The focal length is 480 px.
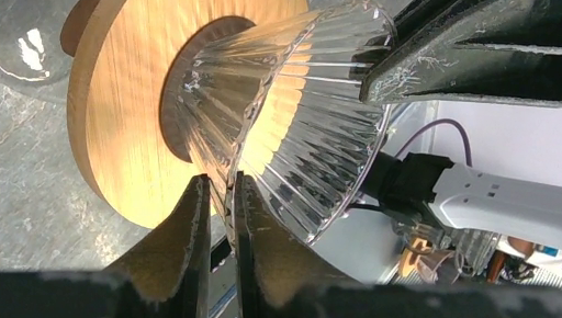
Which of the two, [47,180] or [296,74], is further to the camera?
[47,180]

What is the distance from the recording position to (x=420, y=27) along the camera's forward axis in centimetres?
17.3

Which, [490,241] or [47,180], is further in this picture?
[490,241]

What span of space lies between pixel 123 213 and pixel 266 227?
0.09 metres

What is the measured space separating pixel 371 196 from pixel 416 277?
52.7 cm

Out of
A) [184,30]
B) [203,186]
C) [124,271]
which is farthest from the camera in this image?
[184,30]

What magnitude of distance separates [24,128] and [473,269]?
81.5 centimetres

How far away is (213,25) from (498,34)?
102 millimetres

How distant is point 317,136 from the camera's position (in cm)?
20.5

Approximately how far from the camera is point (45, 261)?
13.09 inches

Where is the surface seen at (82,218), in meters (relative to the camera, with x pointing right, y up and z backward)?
(-0.148, -0.045, -0.344)

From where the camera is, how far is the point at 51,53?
269mm

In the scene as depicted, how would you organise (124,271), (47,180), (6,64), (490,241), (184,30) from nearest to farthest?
(124,271) → (184,30) → (6,64) → (47,180) → (490,241)

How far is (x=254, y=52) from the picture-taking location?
0.14 m

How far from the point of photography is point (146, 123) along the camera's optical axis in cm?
16.0

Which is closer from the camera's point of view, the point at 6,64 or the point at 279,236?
the point at 279,236

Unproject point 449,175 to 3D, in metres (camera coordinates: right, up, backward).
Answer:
(0.194, -0.018, -0.581)

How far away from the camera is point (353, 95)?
19.3 cm

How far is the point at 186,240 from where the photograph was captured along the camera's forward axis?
89mm

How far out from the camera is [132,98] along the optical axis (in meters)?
0.15

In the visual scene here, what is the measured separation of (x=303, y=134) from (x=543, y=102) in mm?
92

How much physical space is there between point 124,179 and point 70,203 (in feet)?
0.64

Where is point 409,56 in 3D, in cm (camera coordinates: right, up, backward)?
(4.6, 3.7, -17.3)
